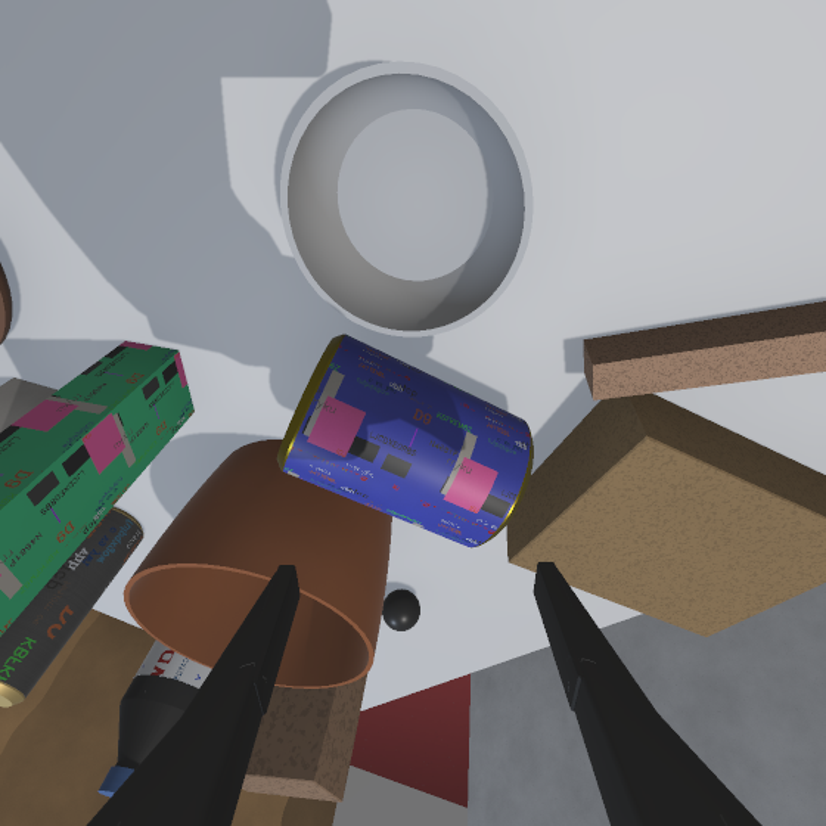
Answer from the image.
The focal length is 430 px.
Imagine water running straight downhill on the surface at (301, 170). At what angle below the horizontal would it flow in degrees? 80
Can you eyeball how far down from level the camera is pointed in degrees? 51
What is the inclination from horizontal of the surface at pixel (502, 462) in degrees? 57
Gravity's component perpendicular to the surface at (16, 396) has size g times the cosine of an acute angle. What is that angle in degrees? 90
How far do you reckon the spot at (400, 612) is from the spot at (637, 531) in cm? 21.0
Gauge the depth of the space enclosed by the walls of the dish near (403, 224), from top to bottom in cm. 3.1
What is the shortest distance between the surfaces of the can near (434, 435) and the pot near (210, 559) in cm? 2.5
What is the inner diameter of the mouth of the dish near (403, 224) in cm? 8.8
